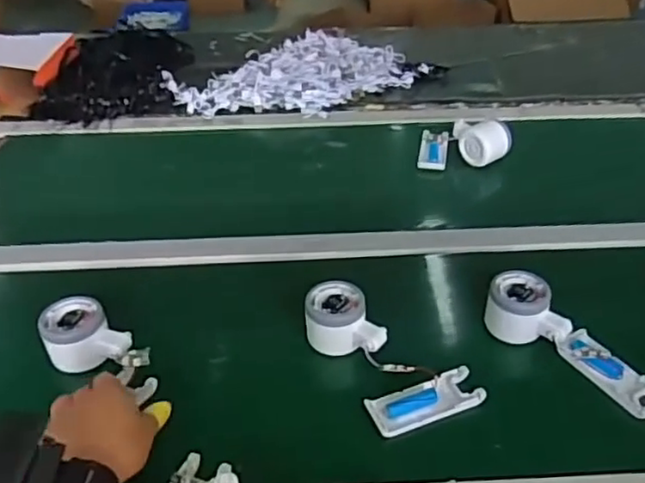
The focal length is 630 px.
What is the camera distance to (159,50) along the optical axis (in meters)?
1.242

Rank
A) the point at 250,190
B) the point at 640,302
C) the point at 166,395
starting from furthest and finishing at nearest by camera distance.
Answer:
the point at 250,190, the point at 640,302, the point at 166,395

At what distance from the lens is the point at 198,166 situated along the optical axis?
93.6cm

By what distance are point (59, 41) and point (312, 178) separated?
1.954 feet

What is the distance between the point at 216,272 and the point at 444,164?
0.413m

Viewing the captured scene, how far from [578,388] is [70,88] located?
0.924m

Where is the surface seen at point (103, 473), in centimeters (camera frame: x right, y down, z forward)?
(-14.6, 15.5, 41.8)

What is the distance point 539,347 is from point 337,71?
0.652 m

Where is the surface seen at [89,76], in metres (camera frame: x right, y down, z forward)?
(-0.408, -0.289, 1.113)

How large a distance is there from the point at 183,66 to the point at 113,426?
2.995 ft

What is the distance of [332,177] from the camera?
0.911 metres

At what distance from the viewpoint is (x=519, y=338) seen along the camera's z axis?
614mm

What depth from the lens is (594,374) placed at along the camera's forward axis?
58.2 cm

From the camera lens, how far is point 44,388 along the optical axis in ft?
2.441

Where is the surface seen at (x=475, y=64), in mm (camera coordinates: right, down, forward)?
(278, -322, 1142)

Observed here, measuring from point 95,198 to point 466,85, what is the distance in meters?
0.679

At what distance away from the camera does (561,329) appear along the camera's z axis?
592 mm

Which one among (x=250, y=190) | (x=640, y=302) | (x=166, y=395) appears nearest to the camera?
(x=166, y=395)

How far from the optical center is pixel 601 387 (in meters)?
0.577

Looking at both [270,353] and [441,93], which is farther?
[441,93]

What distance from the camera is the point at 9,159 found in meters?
0.890

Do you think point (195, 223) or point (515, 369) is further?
point (195, 223)

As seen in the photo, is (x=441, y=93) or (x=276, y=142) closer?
(x=276, y=142)
